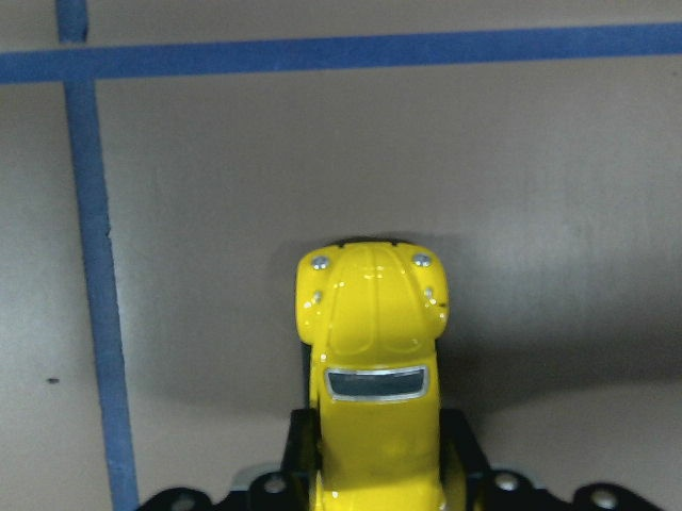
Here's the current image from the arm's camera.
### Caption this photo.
A yellow toy car sits between black gripper fingers near strips of blue tape.

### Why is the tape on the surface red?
The tape is actually blue, not red.

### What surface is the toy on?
It is on a plain, smooth greyish surface marked with tape.

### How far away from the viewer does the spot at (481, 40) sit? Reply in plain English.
Close to 164 mm.

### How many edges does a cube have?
A cube has 12 edges.

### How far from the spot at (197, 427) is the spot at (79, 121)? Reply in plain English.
My estimate is 115 mm.

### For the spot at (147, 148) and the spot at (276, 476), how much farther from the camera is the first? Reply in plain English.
55 mm behind.

